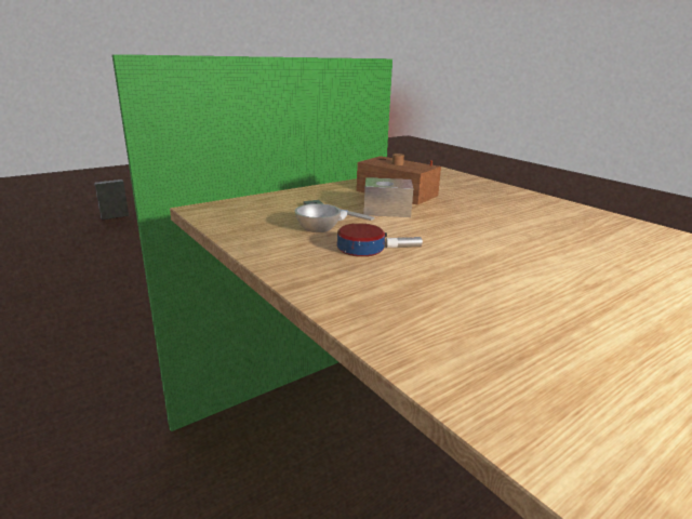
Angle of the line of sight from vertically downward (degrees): 66
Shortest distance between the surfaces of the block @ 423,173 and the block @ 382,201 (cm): 2.6
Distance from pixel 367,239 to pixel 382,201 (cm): 23.0
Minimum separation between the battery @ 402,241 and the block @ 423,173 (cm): 25.1
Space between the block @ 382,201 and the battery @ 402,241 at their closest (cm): 15.6
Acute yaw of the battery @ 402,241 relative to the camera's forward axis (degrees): 80
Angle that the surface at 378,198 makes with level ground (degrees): 90
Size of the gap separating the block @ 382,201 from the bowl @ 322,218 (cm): 8.3
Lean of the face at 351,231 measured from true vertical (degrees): 88
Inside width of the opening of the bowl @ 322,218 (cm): 8.1
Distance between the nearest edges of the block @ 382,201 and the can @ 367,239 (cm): 14.7
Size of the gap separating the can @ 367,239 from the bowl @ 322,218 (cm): 4.4
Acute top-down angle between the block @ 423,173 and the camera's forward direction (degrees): 54
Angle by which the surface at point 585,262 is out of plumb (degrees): 90
